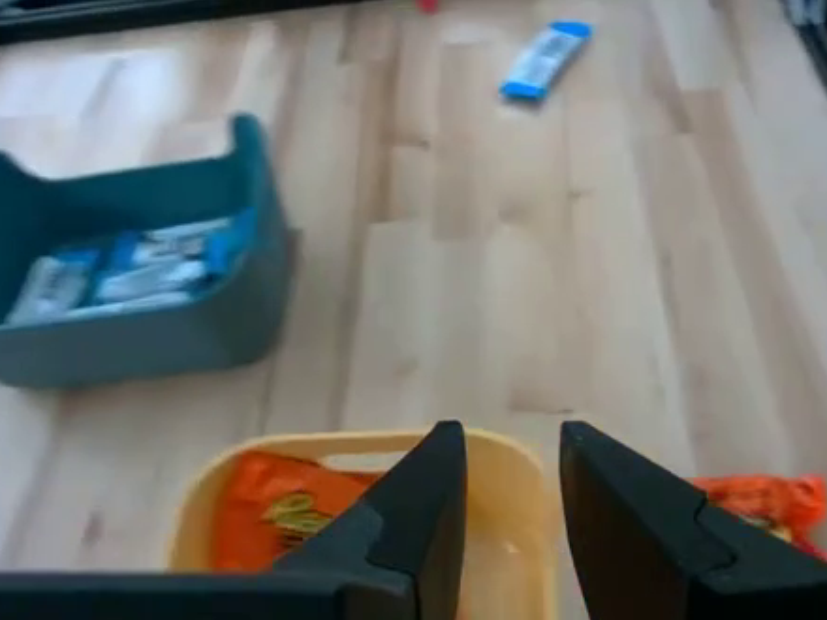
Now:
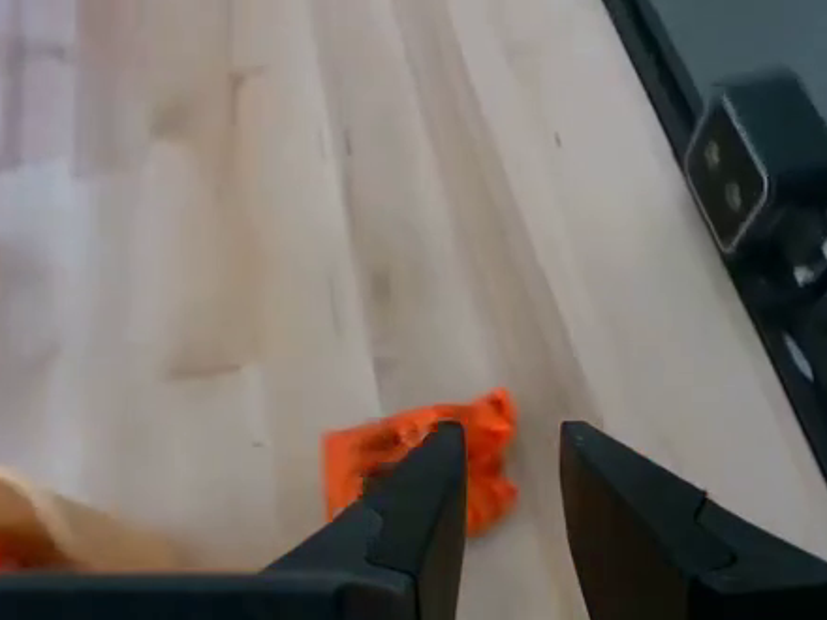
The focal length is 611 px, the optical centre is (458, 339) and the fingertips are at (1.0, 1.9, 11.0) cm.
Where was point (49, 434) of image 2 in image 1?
[407, 430]
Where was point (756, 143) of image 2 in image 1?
out of view
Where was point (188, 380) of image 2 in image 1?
[528, 412]
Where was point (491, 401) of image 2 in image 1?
[809, 483]
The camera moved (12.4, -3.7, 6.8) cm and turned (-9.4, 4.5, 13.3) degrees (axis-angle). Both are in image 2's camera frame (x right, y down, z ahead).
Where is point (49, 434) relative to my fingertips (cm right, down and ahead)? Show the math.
Match in image 1: (407, 430)
Lens distortion: small
Without the rotation = (407, 430) rotated by (9.4, -4.5, -13.3) degrees = (370, 345)
Shift in x = 370 - 49 = 321 px
Pixels from centre = 370 - 458 = -88 px
Depth = (focal length · move right - pixels from centre · move ahead) / shift = (611 · 12.4 - (-88) · 6.8) / 321 = (7576.4 - (-598.4)) / 321 = 8174.8 / 321 = 25.5 cm
Right of the camera ≈ -17.3 cm
Down from the camera ≈ 4.0 cm
From the fingertips = (right, down, depth) - fingertips = (-17.3, 4.0, 25.5) - (1.0, 1.9, 11.0) = (-18.3, 2.1, 14.5) cm
Is that point where the fingertips would close? no
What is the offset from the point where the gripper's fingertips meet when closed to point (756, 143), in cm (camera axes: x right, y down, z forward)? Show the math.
Match in image 1: out of view, so can't triangulate
Depth ≈ 18.6 cm
Right of the camera = (x - centre x) · depth / focal length = (756 - 458) · 18.6 / 611 = 9.1 cm
Down from the camera = (y - centre y) · depth / focal length = (143 - 339) · 18.6 / 611 = -6.0 cm
From the fingertips = (right, down, depth) - fingertips = (9.1, -6.0, 18.6) - (1.0, 1.9, 11.0) = (8.1, -7.9, 7.6) cm
Is that point where the fingertips would close? no
